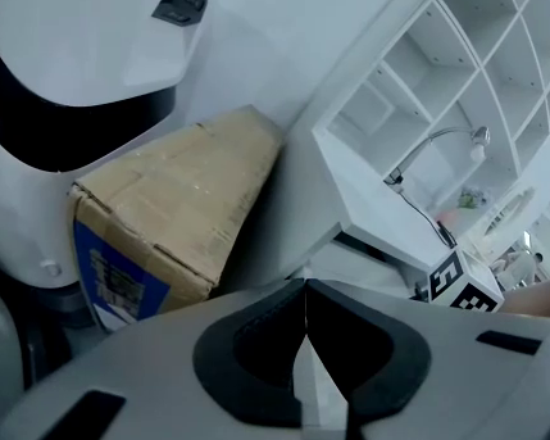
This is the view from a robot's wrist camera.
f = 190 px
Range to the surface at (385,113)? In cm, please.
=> About 60.6 cm from the camera.
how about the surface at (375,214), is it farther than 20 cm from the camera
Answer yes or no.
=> yes
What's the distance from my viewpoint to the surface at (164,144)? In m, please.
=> 0.220 m or so.
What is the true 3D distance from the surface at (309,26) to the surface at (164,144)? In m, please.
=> ~0.628 m
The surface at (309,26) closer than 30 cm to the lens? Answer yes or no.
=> no
